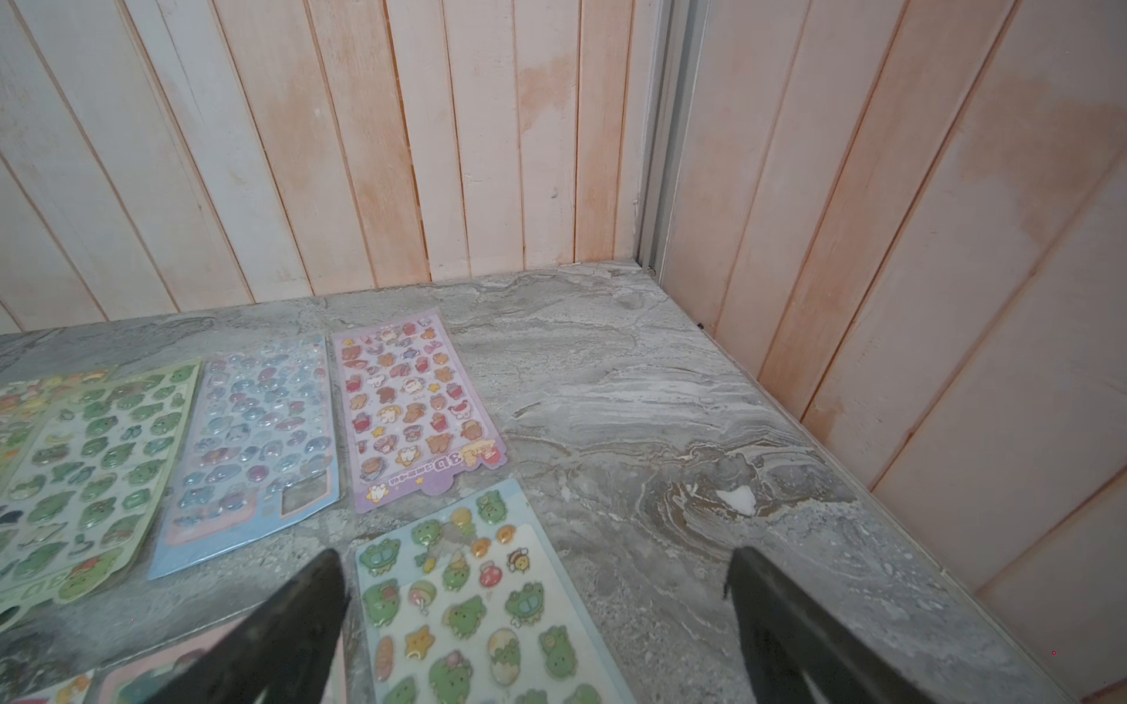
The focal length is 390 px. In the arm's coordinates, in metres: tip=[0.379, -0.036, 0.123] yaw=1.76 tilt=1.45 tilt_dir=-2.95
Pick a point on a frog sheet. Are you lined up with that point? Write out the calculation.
Frog sheet: pixel (479, 629)
Spot straight below the gripper: below the picture
Error right in the picture ≈ -0.035 m
Error up in the picture ≈ 0.036 m
Picture right, in the arm's axes = (cos(yaw), sin(yaw)) = (cos(1.76), sin(1.76)) = (-0.188, 0.982)
Picture up, in the arm's axes = (-sin(yaw), cos(yaw)) = (-0.982, -0.188)
Move = error right · picture right + error up · picture up = -0.035 · (-0.188, 0.982) + 0.036 · (-0.982, -0.188) = (-0.029, -0.041) m
New position = tip + move = (0.379, -0.036) + (-0.029, -0.041) = (0.350, -0.077) m
Length of the move = √((-0.029)² + (-0.041)²) = 0.050 m
Lined up (within 0.02 m)? 0.050 ≥ 0.02, so no
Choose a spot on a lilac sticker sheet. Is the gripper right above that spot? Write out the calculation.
Lilac sticker sheet: pixel (420, 426)
Spot straight below the gripper: below the picture
Error right in the picture ≈ -0.094 m
Error up in the picture ≈ 0.158 m
Picture right, in the arm's axes = (cos(yaw), sin(yaw)) = (cos(1.76), sin(1.76)) = (-0.188, 0.982)
Picture up, in the arm's axes = (-sin(yaw), cos(yaw)) = (-0.982, -0.188)
Move = error right · picture right + error up · picture up = -0.094 · (-0.188, 0.982) + 0.158 · (-0.982, -0.188) = (-0.137, -0.122) m
New position = tip + move = (0.379, -0.036) + (-0.137, -0.122) = (0.242, -0.158) m
Length of the move = √((-0.137)² + (-0.122)²) = 0.183 m
Lined up (within 0.02 m)? 0.183 ≥ 0.02, so no
